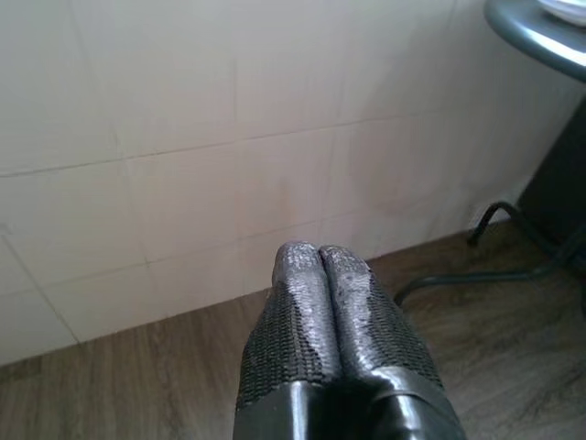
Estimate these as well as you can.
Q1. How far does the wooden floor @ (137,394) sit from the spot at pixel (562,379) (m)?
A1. 0.934 m

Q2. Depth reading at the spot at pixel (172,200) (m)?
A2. 0.656 m

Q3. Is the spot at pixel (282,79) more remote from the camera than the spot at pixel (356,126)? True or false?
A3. false

